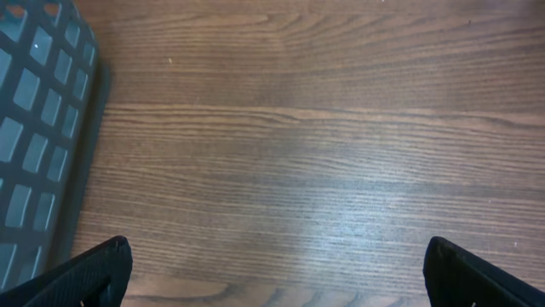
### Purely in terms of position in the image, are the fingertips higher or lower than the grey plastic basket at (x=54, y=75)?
Lower.

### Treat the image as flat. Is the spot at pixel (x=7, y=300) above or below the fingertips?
Below.

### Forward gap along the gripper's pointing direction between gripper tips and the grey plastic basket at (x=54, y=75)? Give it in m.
0.136

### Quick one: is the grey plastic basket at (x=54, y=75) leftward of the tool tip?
Yes.

